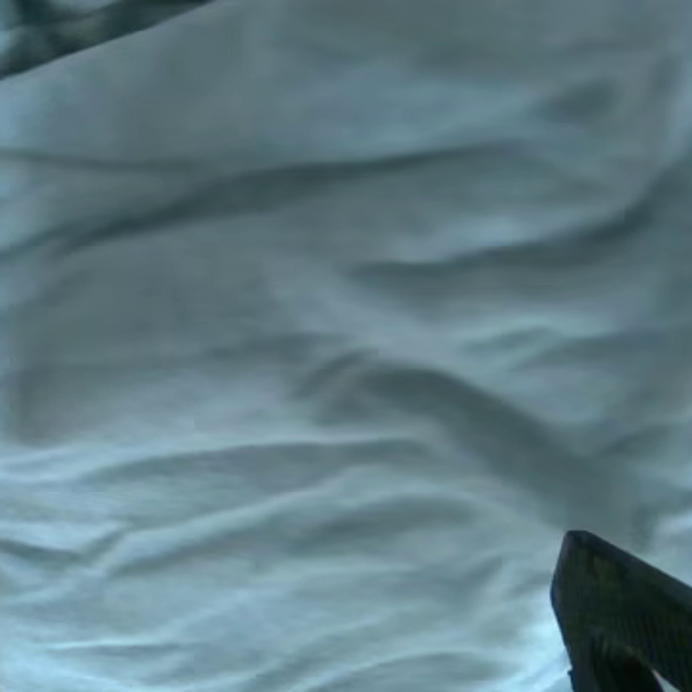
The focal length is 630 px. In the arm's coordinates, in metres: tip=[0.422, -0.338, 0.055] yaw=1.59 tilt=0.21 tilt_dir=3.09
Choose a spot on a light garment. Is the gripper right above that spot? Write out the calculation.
Light garment: at (300, 296)
Going straight down, the gripper lands at: (250, 479)
Gap right in the image: about 0.009 m
Gap up in the image: about 0.037 m
Image right, in the arm's axes = (cos(yaw), sin(yaw)) = (cos(1.59), sin(1.59)) = (-0.019, 1.000)
Image up, in the arm's axes = (-sin(yaw), cos(yaw)) = (-1.000, -0.019)
Move = gap right * image right + gap up * image up = 0.009 * (-0.019, 1.000) + 0.037 * (-1.000, -0.019) = (-0.037, 0.008) m
Goal = tip + move = (0.422, -0.338) + (-0.037, 0.008) = (0.385, -0.330) m
Length of the move = sqrt((-0.037)^2 + 0.008^2) = 0.038 m
Lined up (within 0.02 m)? 0.038 >= 0.02, so no
